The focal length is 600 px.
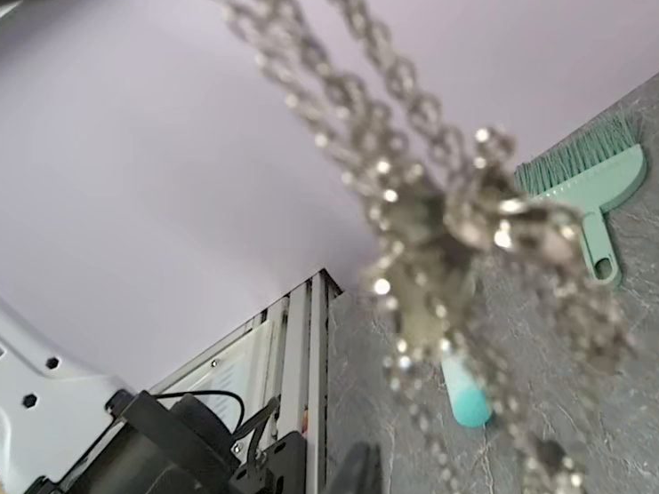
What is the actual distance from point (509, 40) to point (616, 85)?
128 millimetres

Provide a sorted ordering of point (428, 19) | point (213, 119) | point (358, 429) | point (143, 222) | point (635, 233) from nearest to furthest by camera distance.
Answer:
1. point (635, 233)
2. point (358, 429)
3. point (428, 19)
4. point (213, 119)
5. point (143, 222)

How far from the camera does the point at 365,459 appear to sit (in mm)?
101

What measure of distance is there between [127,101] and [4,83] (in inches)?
3.98

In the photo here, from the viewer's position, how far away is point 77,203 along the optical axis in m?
0.639

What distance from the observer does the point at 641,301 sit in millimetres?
365

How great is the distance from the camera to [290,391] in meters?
0.553

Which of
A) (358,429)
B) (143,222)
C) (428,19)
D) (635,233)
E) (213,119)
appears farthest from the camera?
(143,222)

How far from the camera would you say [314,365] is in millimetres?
562

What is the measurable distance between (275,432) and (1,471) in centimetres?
21.5

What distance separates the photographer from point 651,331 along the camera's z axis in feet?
1.131

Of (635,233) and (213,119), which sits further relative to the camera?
(213,119)

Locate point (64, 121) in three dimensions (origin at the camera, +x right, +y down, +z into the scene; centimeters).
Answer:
(-23.8, -11.4, 60.1)

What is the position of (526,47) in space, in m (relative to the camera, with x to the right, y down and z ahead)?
(0.200, -0.187, 0.559)

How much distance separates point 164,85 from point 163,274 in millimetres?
188

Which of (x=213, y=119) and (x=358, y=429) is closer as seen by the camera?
(x=358, y=429)

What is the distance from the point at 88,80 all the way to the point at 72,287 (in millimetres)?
205

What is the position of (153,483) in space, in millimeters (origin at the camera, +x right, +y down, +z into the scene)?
(-84, 109, 352)

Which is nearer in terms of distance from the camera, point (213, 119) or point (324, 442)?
point (324, 442)

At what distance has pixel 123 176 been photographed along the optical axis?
0.627m

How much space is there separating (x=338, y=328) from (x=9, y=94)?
0.357 metres

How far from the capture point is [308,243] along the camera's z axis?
0.661 metres

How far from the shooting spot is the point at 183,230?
65.4 centimetres
